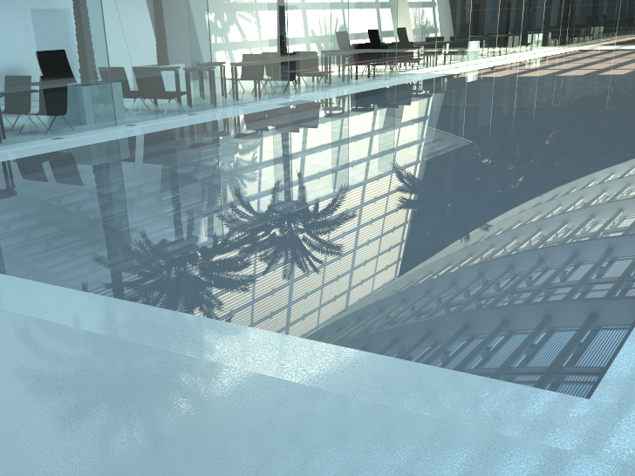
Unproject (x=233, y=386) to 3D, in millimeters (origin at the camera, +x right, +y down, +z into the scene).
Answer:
(-403, 707, 3577)

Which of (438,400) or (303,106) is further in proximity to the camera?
(303,106)

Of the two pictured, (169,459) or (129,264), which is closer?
(169,459)

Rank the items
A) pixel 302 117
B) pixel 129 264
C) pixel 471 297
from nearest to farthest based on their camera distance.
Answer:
pixel 471 297, pixel 129 264, pixel 302 117

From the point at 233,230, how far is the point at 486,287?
8.11 feet

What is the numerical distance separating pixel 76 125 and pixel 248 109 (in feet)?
13.5

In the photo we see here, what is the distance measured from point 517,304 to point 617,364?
0.96 m

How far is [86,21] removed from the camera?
43.1 feet

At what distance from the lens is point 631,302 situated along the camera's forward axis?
4.74 m

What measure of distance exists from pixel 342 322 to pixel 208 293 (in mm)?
1049

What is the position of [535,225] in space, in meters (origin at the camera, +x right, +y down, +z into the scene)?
(1.83, -0.09, 6.59)

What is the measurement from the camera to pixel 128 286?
17.2 ft

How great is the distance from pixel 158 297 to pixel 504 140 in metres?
7.39

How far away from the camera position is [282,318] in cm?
458

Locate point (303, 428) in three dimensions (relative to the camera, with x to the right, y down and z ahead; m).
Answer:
(-0.06, 0.81, 3.17)

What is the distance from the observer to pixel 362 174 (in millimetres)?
9013

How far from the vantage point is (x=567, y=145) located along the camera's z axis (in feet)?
34.9

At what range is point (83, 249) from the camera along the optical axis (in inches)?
244

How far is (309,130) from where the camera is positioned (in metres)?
12.9

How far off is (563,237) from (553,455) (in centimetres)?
352

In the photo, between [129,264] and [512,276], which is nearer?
[512,276]

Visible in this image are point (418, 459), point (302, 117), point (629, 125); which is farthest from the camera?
point (302, 117)

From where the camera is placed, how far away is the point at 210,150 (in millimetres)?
11142
